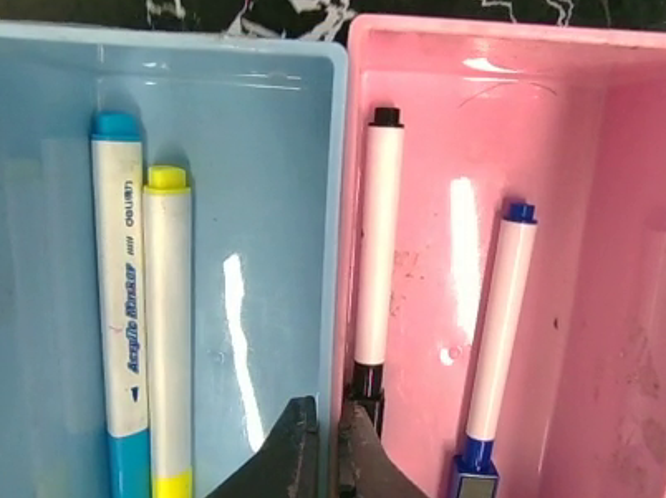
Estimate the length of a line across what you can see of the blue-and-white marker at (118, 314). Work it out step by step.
Actual size ~ 1.2 cm
Edge pixels: (101, 316), (144, 313)
Size in pixels = sqrt((144 - 101)**2 + (316 - 313)**2) = 43 px
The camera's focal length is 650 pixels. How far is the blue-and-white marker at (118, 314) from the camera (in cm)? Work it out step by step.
Distance = focal length * actual size / size in pixels = 650 * 1.2 / 43 = 18.1 cm
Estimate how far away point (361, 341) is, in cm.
18.2
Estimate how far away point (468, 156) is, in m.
0.175
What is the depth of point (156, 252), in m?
0.177
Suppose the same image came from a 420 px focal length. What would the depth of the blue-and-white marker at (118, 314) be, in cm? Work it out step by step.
Distance = focal length * actual size / size in pixels = 420 * 1.2 / 43 = 11.7 cm
